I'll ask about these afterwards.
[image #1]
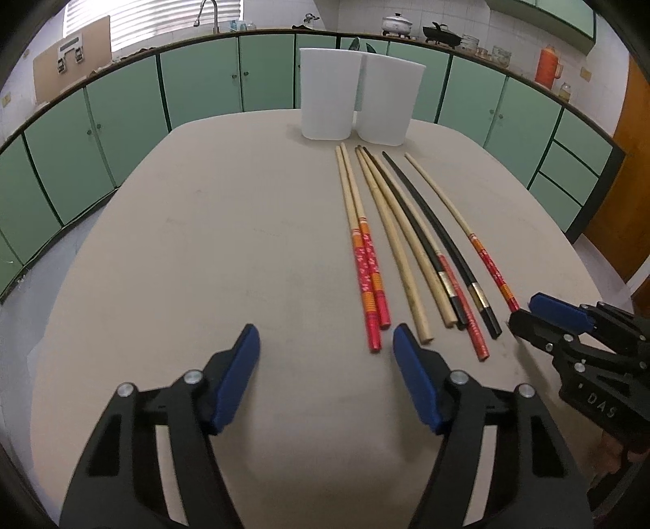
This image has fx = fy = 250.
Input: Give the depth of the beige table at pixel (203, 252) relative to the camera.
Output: approx. 16.1 cm
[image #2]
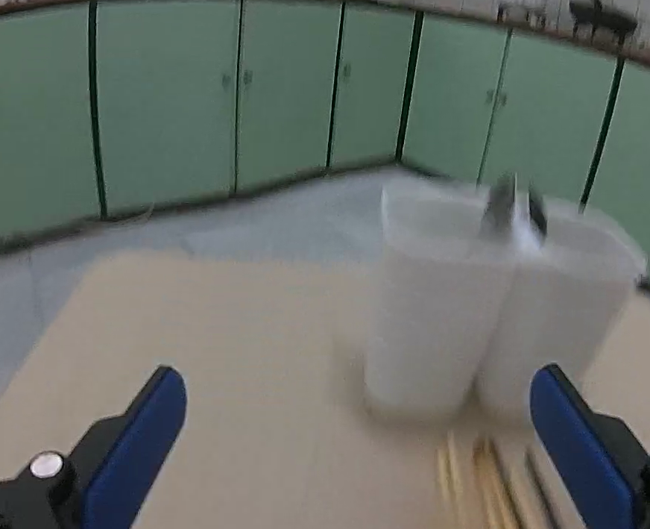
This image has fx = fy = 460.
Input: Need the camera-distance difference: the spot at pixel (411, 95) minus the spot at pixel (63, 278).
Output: approx. 82.2 cm
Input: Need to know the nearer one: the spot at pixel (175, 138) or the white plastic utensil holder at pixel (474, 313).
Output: the white plastic utensil holder at pixel (474, 313)
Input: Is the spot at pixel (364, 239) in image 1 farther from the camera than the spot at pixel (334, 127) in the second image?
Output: nope
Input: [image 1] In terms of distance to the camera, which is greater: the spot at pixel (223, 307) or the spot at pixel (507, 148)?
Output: the spot at pixel (507, 148)
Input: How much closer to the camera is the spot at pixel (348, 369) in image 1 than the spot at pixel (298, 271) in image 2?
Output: 28.6 cm
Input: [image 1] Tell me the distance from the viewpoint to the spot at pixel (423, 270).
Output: approx. 16.2 cm
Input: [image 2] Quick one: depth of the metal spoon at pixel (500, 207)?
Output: approx. 25.2 cm
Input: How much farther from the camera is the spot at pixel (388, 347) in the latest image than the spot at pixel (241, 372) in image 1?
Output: 16.0 cm
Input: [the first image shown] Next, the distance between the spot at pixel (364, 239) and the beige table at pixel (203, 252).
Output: approx. 11.5 cm
